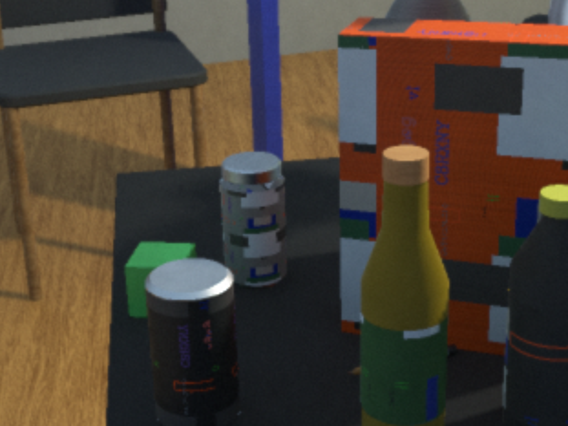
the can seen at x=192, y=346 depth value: 32.5in
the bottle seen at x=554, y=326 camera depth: 31.5in
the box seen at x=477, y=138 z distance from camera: 35.2in
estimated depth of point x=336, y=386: 36.3in
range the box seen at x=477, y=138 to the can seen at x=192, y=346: 10.9in
